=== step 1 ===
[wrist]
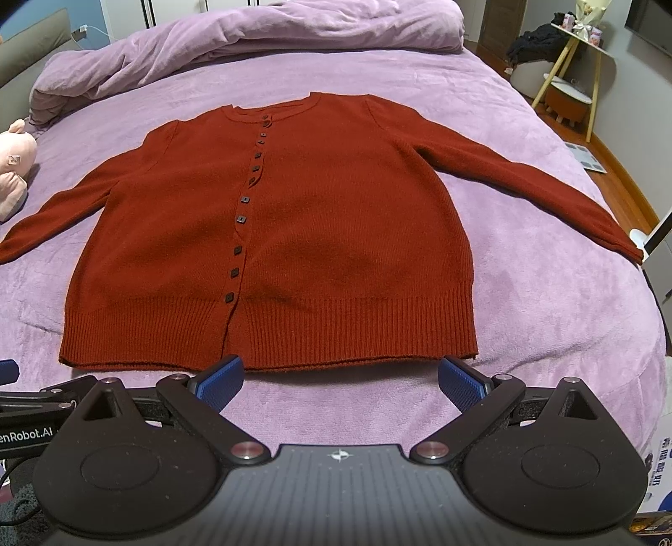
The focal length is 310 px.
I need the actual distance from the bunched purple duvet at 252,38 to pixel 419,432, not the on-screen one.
They're about 1043 millimetres apart.
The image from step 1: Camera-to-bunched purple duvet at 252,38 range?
Close to 700 millimetres.
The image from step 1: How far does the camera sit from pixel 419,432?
About 243 millimetres from the camera.
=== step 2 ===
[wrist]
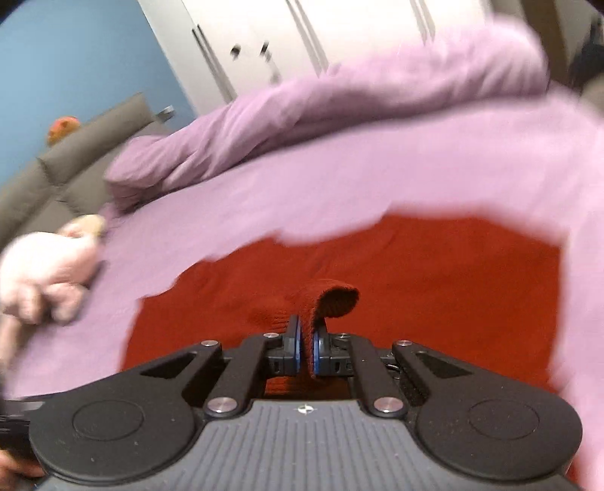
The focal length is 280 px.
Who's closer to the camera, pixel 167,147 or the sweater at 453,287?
Looks like the sweater at 453,287.
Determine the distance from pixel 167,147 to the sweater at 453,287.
They're about 1023 millimetres apart.
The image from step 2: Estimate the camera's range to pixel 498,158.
Pixel 498,158 sits about 340 millimetres away.
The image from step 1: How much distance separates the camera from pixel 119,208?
It's about 370 millimetres away.
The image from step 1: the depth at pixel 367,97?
Its depth is about 497 millimetres.
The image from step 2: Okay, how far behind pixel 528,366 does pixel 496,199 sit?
Estimated 150 millimetres.
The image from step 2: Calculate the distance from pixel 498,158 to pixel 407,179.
Around 156 millimetres, point to point.
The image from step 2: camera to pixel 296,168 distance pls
The camera is 604 millimetres from pixel 296,168.
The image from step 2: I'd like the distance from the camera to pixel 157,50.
Estimated at 1687 millimetres.
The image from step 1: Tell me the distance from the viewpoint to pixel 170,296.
It's roughly 285 millimetres from the lens.
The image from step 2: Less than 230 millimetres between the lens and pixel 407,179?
No.
